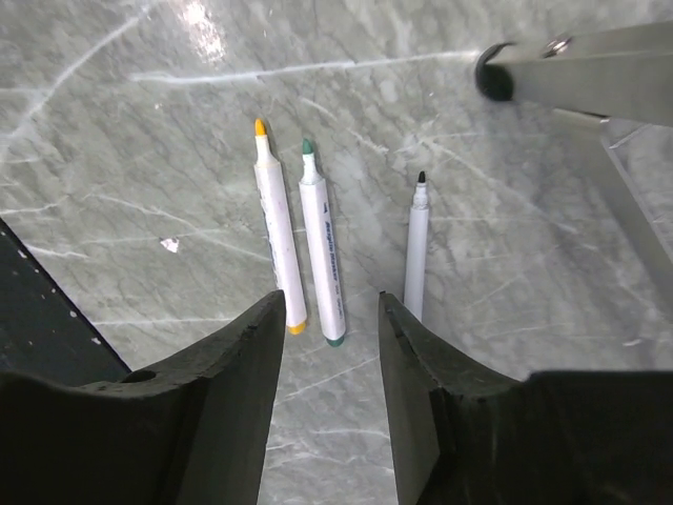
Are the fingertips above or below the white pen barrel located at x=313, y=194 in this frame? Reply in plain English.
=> The fingertips appear below the white pen barrel located at x=313, y=194 in the frame.
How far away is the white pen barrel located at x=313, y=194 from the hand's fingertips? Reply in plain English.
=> The distance separating the white pen barrel located at x=313, y=194 from the fingertips is 68 millimeters.
